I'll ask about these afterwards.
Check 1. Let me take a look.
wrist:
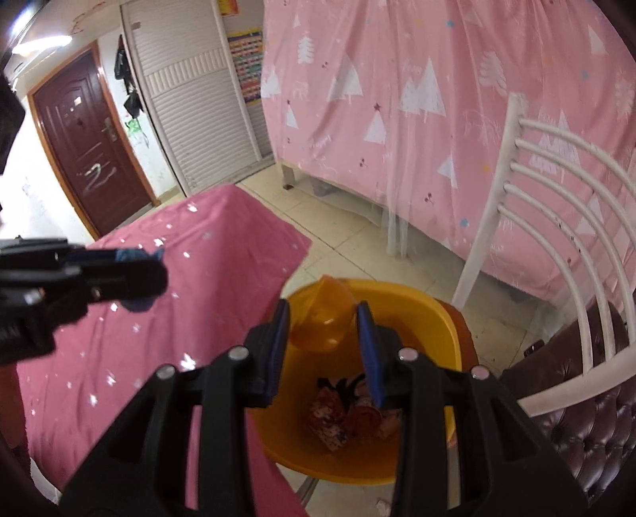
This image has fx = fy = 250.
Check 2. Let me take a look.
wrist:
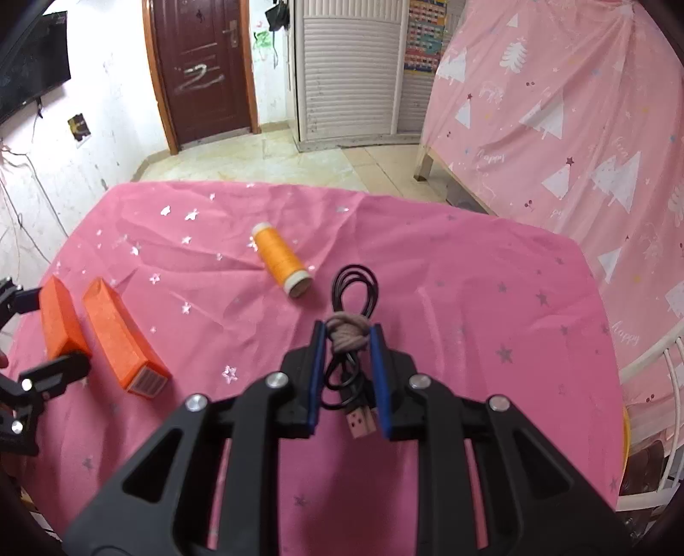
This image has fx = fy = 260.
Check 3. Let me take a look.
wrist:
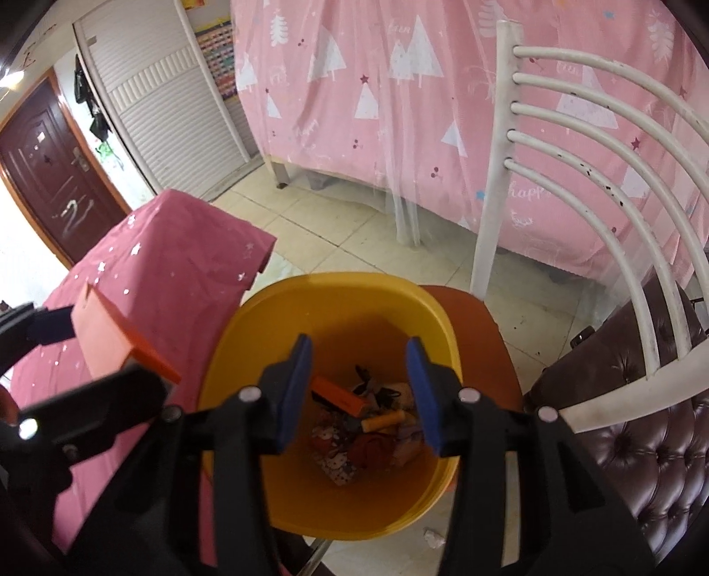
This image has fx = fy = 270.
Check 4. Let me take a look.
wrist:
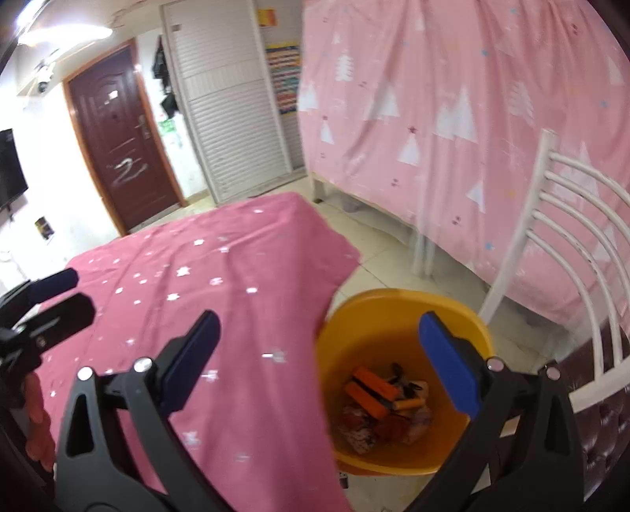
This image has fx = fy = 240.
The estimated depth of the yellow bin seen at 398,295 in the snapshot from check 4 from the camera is 30 centimeters.
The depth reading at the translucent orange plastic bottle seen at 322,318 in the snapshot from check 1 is 11 centimeters.
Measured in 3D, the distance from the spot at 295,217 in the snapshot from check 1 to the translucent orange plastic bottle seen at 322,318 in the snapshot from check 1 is 142 centimeters.
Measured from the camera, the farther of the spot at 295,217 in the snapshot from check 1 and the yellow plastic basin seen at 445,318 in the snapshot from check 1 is the spot at 295,217 in the snapshot from check 1.
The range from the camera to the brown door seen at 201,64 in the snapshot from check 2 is 144 centimeters.
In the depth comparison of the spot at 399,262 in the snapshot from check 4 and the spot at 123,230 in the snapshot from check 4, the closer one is the spot at 399,262 in the snapshot from check 4.
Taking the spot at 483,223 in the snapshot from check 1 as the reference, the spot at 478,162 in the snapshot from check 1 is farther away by 31 centimeters.
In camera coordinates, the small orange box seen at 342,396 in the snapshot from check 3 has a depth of 34 centimeters.
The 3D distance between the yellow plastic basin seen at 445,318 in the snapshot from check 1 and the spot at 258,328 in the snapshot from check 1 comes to 21 centimeters.
